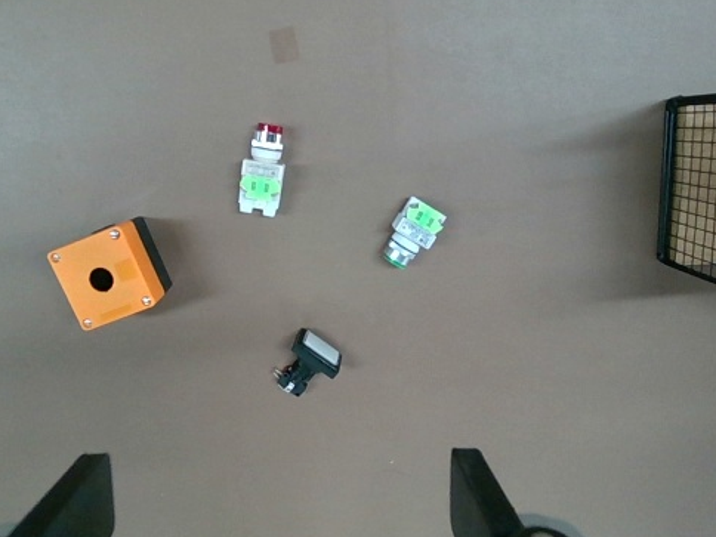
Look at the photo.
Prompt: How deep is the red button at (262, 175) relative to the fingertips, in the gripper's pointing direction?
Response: 0.360 metres.

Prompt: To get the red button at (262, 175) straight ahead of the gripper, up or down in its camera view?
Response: Up.

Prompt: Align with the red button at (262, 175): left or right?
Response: Left.

